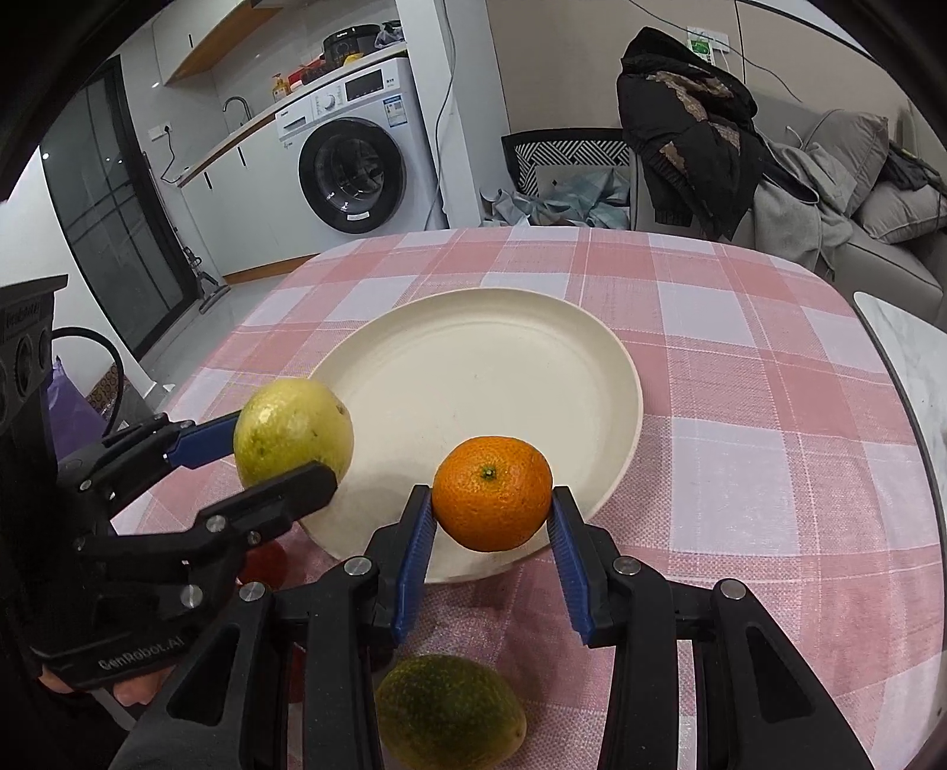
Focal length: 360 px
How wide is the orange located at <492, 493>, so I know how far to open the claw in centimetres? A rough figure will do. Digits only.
4

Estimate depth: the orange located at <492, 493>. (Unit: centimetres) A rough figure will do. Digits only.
10

